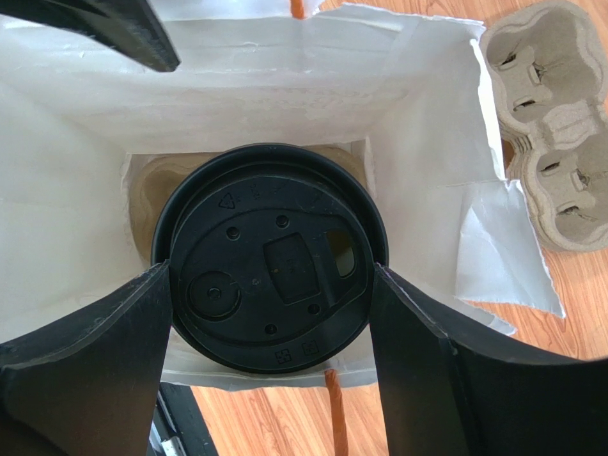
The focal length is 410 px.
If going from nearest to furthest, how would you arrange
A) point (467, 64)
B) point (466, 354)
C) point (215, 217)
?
point (466, 354) < point (215, 217) < point (467, 64)

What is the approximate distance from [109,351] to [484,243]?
169 millimetres

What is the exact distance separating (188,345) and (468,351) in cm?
11.2

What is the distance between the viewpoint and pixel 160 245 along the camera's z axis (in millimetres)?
144

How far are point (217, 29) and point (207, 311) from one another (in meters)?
0.111

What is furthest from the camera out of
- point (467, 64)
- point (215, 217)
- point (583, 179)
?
point (583, 179)

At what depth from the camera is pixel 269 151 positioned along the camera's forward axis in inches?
5.68

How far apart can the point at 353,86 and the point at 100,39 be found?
13.7 centimetres

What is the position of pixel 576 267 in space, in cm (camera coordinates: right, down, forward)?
(27.7, 4.1, 44.4)

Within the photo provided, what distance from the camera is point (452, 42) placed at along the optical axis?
17.5 centimetres

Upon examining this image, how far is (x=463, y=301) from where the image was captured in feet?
0.675

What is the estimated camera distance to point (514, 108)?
0.407 metres

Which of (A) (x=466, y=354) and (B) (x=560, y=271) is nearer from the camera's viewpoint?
(A) (x=466, y=354)

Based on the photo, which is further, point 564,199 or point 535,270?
point 564,199

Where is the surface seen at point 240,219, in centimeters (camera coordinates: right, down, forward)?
(-2.2, -0.3, 13.8)

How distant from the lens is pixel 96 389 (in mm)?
82

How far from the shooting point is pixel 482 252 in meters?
0.200

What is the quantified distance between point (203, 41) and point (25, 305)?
149 millimetres

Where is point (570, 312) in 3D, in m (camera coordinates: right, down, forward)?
(0.272, 0.087, 0.445)

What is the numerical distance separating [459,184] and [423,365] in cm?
14.0

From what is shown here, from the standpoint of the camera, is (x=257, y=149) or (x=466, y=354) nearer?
(x=466, y=354)

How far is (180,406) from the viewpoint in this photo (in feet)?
1.369

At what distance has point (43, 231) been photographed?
8.60 inches
